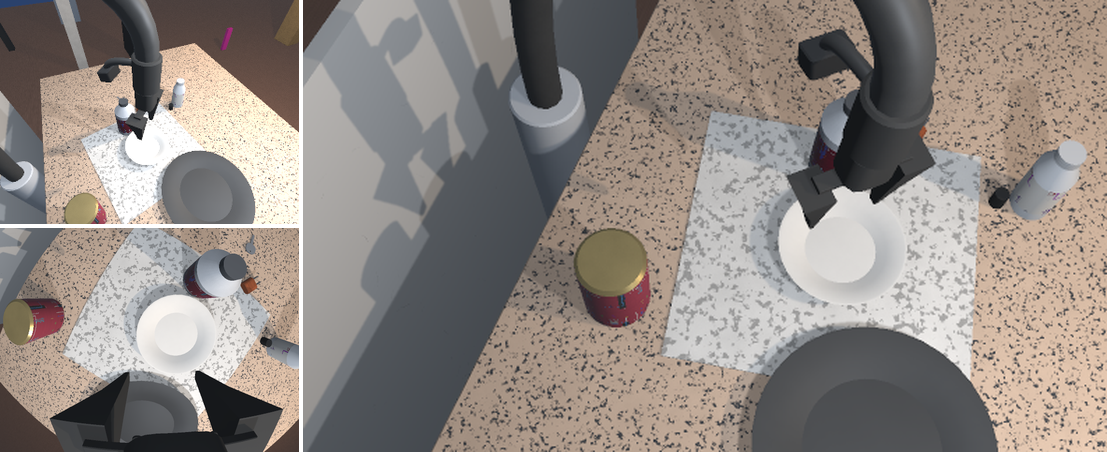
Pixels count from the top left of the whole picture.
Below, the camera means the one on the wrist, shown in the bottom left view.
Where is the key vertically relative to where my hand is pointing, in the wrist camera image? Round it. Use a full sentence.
To bring the jaws onto the key vertically in the wrist view, the gripper should travel 20 cm up.

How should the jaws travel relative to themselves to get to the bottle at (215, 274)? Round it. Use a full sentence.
In the tool frame, the bottle at (215, 274) is offset from the fingertips by 6 cm right, 11 cm up and 4 cm forward.

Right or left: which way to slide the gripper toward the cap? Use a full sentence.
The lateral correction needed for the cap is to the right.

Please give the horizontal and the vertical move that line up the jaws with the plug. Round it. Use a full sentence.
The gripper is lined up with the plug once it moves 18 cm right and 11 cm up.

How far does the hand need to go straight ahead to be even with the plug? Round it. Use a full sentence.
The approach-axis offset between the TCP and the plug is 14 cm.

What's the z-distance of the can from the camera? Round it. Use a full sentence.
The can lies at roughly 20 cm from the camera.

